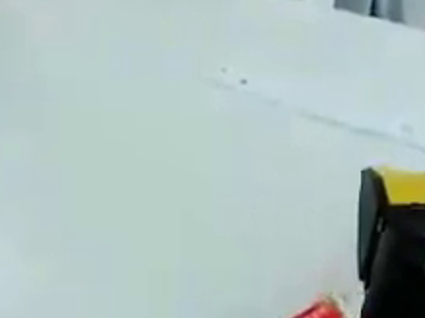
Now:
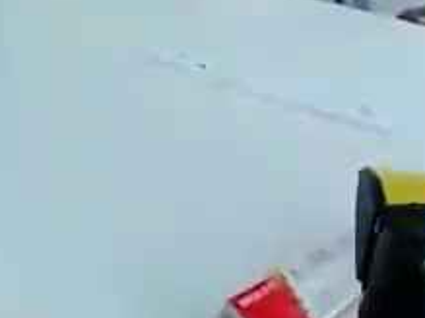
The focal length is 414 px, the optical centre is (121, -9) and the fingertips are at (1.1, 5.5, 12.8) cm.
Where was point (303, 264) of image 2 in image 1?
[352, 287]
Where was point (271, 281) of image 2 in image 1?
[321, 306]
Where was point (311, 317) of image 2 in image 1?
out of view
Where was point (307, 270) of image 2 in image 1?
[355, 293]
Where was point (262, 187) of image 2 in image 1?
[307, 207]
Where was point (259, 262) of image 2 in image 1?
[302, 283]
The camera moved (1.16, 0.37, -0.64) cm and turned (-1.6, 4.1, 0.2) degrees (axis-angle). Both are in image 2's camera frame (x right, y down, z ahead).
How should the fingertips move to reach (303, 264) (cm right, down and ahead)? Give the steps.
In image 1: (352, 287)
Lens distortion: too large to triangulate
Depth by eye ≈ 19.1 cm
Right of the camera ≈ 10.9 cm
Down from the camera ≈ 16.5 cm
From the fingertips = (right, down, depth) - fingertips = (10.9, 16.5, 19.1) - (1.1, 5.5, 12.8) = (9.8, 11.0, 6.3) cm
Between the fingers? no
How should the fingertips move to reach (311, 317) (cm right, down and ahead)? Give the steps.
In image 1: out of view, so can't triangulate
Depth by eye ≈ 13.6 cm
Right of the camera ≈ 9.1 cm
Down from the camera ≈ 15.7 cm
From the fingertips = (right, down, depth) - fingertips = (9.1, 15.7, 13.6) - (1.1, 5.5, 12.8) = (8.0, 10.2, 0.8) cm
Between the fingers? no
